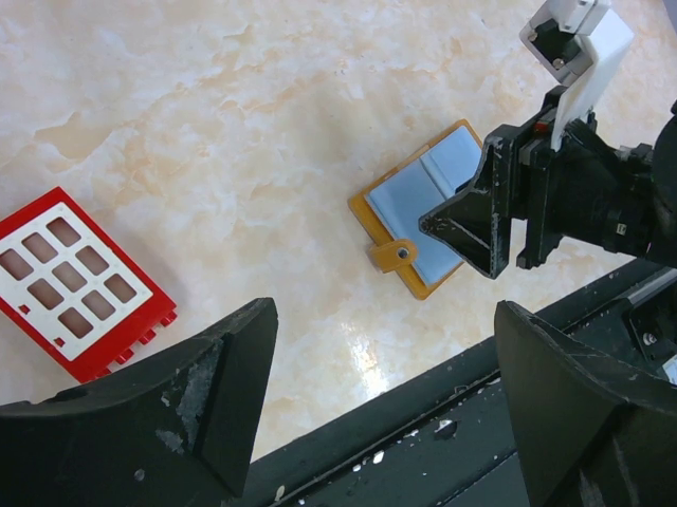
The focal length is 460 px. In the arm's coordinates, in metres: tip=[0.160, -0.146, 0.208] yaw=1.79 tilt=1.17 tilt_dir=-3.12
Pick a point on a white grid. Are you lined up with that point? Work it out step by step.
White grid: at (8, 287)
Going straight down, the gripper lands at: (260, 344)
Error right in the picture ≈ -0.140 m
Error up in the picture ≈ 0.023 m
Picture right, in the arm's axes = (cos(yaw), sin(yaw)) = (cos(1.79), sin(1.79)) = (-0.217, 0.976)
Picture up, in the arm's axes = (-sin(yaw), cos(yaw)) = (-0.976, -0.217)
Move = error right × picture right + error up × picture up = -0.140 × (-0.217, 0.976) + 0.023 × (-0.976, -0.217) = (0.008, -0.142) m
Goal = tip + move = (0.160, -0.146) + (0.008, -0.142) = (0.168, -0.288) m
Distance to move = √(0.008² + (-0.142)²) = 0.142 m
Lined up (within 0.02 m)? 0.142 ≥ 0.02, so no
